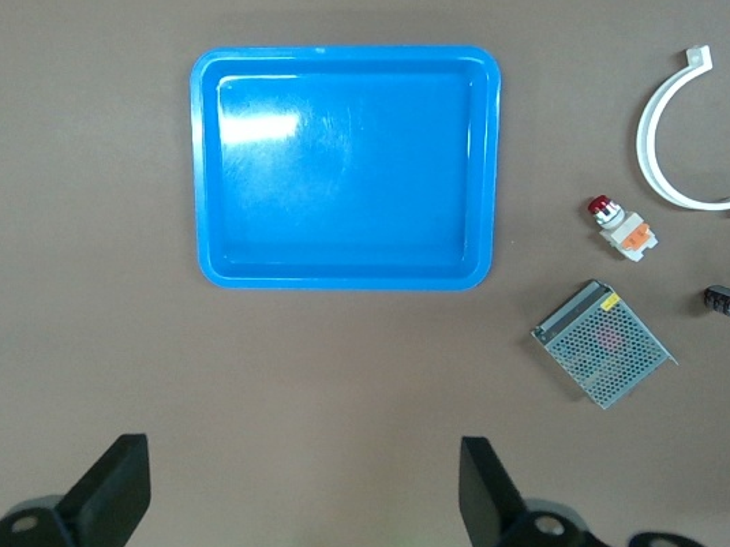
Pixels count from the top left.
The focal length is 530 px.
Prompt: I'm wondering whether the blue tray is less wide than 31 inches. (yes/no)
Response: Yes.

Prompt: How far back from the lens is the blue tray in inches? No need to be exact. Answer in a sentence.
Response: From the look of it, the blue tray is 24 inches from the camera.

